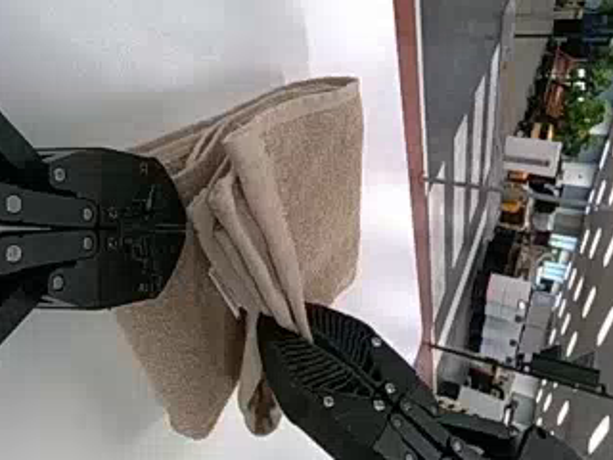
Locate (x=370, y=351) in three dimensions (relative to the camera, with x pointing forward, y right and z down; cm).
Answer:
(21.4, 3.3, 6.3)

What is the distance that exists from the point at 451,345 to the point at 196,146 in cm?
701.3

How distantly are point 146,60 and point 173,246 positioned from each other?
9.8cm

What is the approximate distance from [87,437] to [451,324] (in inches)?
258.03

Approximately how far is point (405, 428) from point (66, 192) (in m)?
0.170

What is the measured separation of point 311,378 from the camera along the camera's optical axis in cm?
19.5

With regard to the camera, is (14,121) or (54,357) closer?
(14,121)

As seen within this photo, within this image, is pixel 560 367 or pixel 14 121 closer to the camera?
pixel 14 121

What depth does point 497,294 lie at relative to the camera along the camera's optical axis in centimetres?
761.3

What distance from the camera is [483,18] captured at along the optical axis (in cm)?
424.4

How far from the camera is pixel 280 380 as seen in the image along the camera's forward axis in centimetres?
20.1

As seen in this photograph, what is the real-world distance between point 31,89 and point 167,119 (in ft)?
0.222

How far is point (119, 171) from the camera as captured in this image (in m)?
0.149

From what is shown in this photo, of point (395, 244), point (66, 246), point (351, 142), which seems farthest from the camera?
point (395, 244)

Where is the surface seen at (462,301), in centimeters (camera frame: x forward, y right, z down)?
(679.5, 260.2, 119.7)

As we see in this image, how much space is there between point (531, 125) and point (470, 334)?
14.311ft

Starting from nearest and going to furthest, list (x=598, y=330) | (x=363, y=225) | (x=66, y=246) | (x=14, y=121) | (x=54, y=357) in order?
(x=66, y=246), (x=14, y=121), (x=54, y=357), (x=363, y=225), (x=598, y=330)

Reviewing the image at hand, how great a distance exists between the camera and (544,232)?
8.306m

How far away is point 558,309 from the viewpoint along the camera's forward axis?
8.185 metres

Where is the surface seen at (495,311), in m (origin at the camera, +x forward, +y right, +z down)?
(7.757, 3.607, 1.557)

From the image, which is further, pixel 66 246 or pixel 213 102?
pixel 213 102

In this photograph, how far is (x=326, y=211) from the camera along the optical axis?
0.285 m

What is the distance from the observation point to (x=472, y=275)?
706.7 cm
